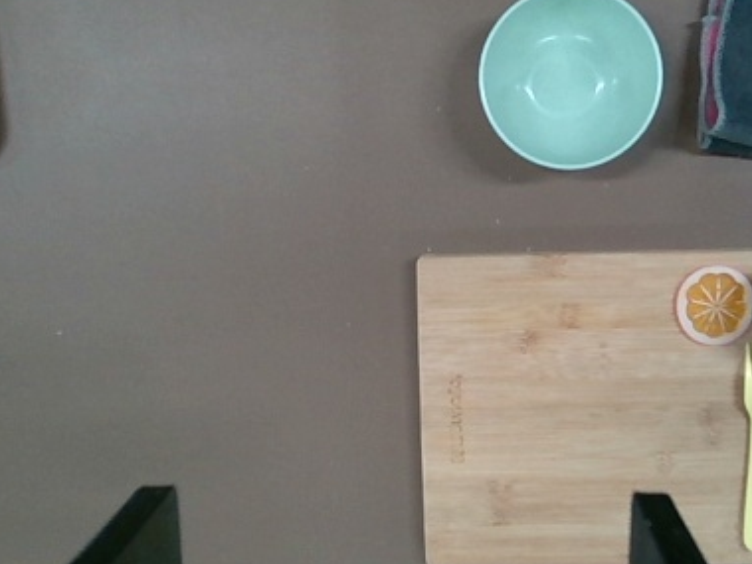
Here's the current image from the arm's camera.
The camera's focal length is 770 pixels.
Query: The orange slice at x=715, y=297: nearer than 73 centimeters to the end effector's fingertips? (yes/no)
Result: yes
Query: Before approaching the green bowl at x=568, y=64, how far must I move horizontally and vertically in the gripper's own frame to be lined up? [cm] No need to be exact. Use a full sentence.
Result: The in-plane displacement from the gripper axis to the green bowl at x=568, y=64 amounts to 9 centimeters right and 13 centimeters up.
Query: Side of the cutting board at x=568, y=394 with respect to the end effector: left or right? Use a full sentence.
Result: To grasp the cutting board at x=568, y=394, the jaws have to slide right.
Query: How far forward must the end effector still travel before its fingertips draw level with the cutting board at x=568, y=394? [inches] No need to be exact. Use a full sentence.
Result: The cutting board at x=568, y=394 lies ahead of the gripper tips, along the gripper axis, by 15 inches.
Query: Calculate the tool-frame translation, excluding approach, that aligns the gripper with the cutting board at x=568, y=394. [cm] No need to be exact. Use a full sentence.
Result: In the gripper's own frame, pointing the fingers straight at the cutting board at x=568, y=394 calls for a shift of 9 centimeters right and 11 centimeters down.
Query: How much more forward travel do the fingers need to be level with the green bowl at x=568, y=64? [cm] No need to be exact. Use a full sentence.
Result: Moving straight along its axis, the tool tip reaches the level of the green bowl at x=568, y=64 after 39 centimeters.
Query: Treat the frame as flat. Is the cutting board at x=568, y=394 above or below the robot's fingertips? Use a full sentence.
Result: In the frame, the cutting board at x=568, y=394 is above the robot's fingertips.
